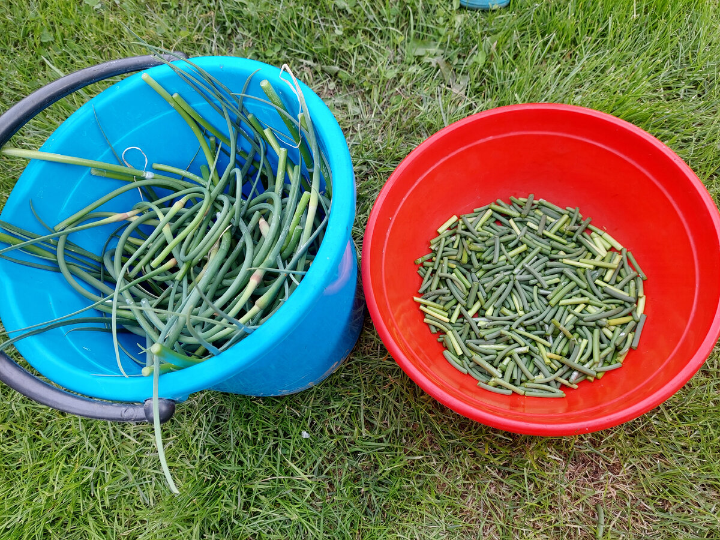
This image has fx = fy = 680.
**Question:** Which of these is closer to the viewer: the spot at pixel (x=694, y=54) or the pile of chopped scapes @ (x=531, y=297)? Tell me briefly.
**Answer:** The pile of chopped scapes @ (x=531, y=297) sits closer.

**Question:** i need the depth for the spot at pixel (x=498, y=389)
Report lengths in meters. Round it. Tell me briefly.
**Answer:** The camera is 0.63 metres from the spot at pixel (x=498, y=389).

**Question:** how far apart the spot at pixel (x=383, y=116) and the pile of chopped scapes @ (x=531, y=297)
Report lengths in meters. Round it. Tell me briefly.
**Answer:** Around 0.28 metres.

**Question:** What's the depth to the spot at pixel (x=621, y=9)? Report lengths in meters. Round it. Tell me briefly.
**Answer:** 0.78 metres from the camera.

